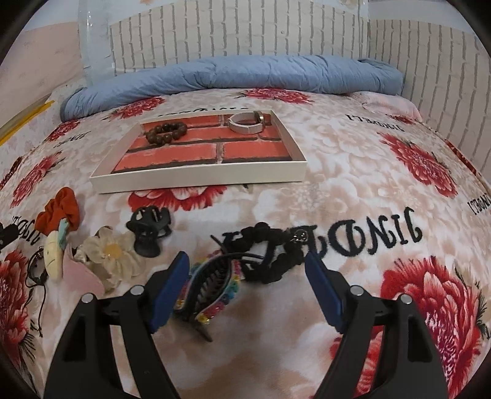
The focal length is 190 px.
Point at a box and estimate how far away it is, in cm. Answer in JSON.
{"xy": [212, 155], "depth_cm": 30.6}
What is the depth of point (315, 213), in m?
0.215
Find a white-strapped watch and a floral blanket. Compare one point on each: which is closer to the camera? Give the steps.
White-strapped watch: pixel (234, 121), depth ≈ 38.3 cm
Floral blanket: pixel (396, 214), depth ≈ 20.5 cm
Depths: 20.5 < 38.3
Closer: floral blanket
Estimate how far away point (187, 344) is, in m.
0.109
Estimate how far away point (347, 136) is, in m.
0.372
